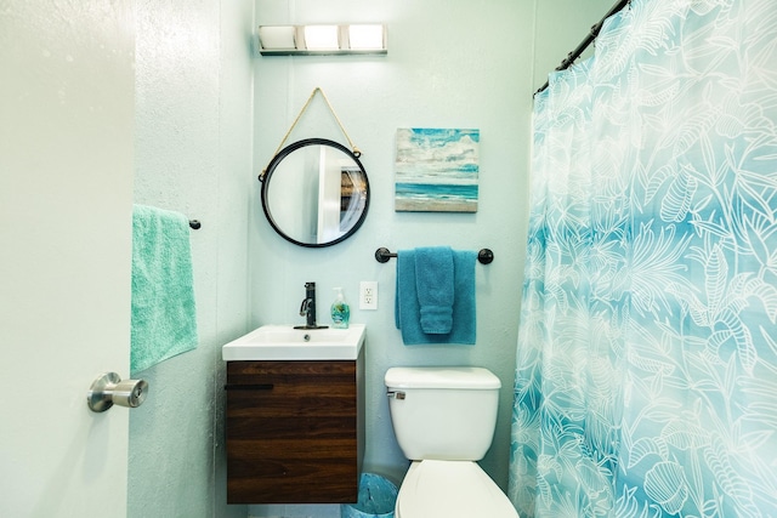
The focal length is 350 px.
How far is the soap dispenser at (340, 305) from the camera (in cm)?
154.9
